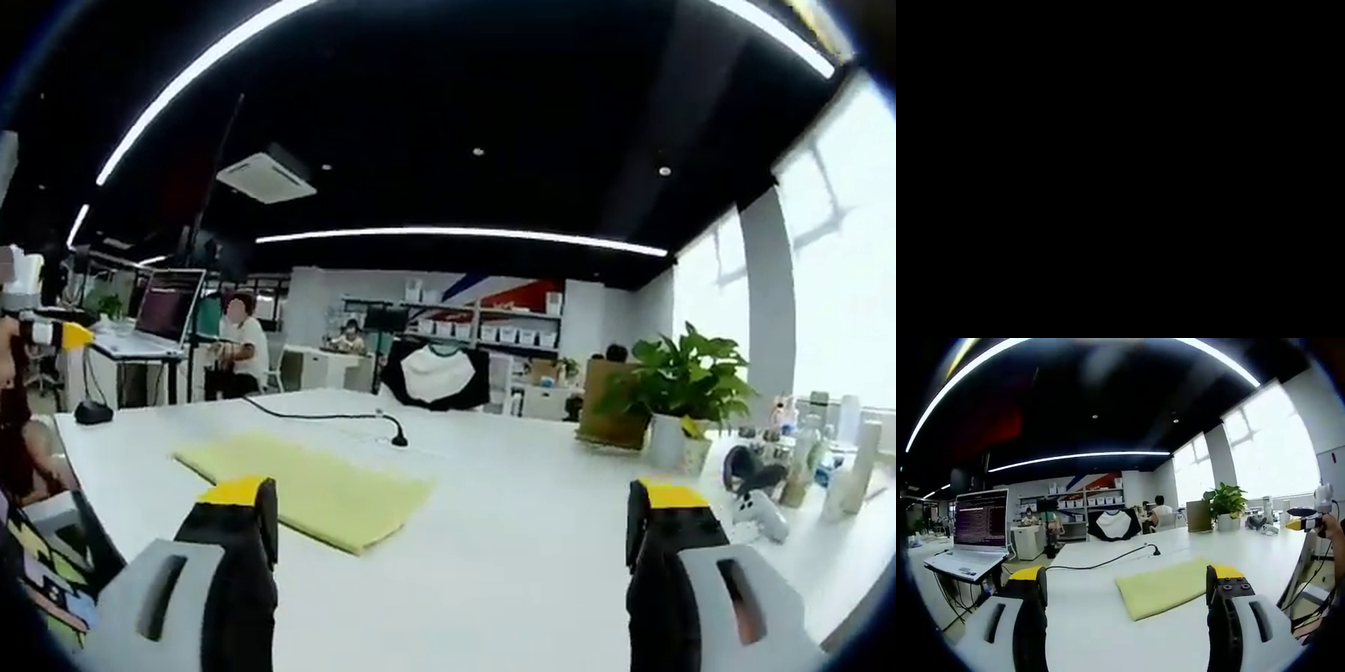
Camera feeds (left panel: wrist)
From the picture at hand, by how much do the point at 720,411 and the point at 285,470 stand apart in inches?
34.80

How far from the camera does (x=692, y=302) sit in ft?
9.892

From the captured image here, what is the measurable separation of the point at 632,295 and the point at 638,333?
73.2 cm

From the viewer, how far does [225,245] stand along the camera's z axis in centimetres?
180.2

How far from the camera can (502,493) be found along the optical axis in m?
0.468

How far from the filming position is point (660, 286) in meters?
4.053

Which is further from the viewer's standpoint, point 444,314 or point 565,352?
point 444,314

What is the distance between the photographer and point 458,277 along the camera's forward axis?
565.0 centimetres

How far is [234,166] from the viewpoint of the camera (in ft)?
7.692

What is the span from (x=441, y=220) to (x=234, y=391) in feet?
10.970

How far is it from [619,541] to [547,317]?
16.859 feet

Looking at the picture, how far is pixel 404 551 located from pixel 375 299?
226.56 inches

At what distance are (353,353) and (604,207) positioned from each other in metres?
4.052

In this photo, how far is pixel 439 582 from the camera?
9.15 inches

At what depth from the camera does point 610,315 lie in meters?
4.994

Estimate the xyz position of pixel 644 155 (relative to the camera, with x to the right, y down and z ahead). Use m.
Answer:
(1.648, -1.539, 1.965)

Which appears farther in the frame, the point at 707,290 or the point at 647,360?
the point at 707,290

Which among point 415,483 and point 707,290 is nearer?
point 415,483

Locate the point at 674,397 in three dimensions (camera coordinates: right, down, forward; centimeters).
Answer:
(53.5, 14.2, 59.9)

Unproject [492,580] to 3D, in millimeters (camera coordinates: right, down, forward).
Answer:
(43, 240, 239)

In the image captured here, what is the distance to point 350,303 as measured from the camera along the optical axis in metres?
5.816

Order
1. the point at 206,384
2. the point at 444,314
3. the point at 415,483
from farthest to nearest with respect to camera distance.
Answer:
the point at 444,314 → the point at 206,384 → the point at 415,483

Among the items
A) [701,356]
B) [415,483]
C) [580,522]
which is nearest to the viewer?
[580,522]
